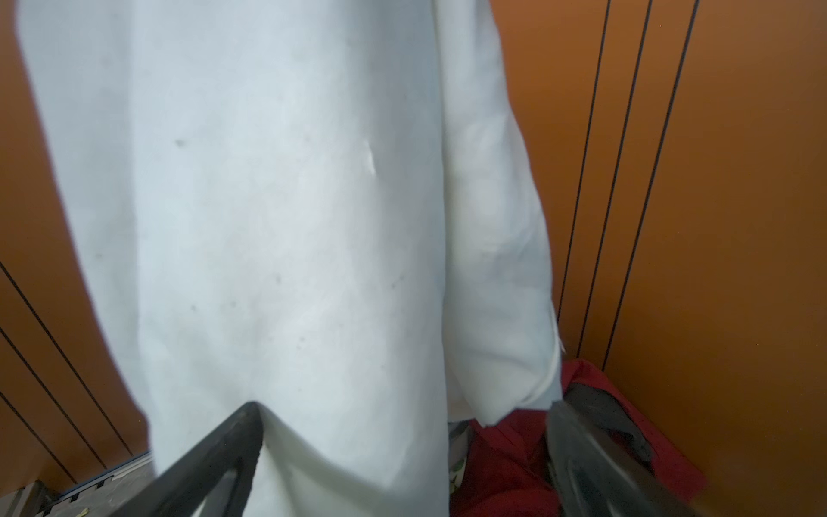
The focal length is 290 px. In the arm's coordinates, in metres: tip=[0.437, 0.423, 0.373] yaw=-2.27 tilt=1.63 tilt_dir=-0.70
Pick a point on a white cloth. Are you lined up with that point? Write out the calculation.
White cloth: at (288, 151)
Going straight down, the gripper lands at: (401, 415)
Error right in the picture ≈ -0.020 m
Error up in the picture ≈ 0.002 m
Picture right, in the arm's axes = (cos(yaw), sin(yaw)) = (cos(-2.27), sin(-2.27)) = (-0.644, -0.765)
Picture up, in the arm's axes = (-sin(yaw), cos(yaw)) = (0.765, -0.644)
Move = error right * picture right + error up * picture up = -0.020 * (-0.644, -0.765) + 0.002 * (0.765, -0.644) = (0.014, 0.014) m
Goal = tip + move = (0.437, 0.423) + (0.014, 0.014) = (0.451, 0.437) m
Distance to move = sqrt(0.014^2 + 0.014^2) = 0.01980 m
Lined up (within 0.02 m)? 0.01980 < 0.02, so yes
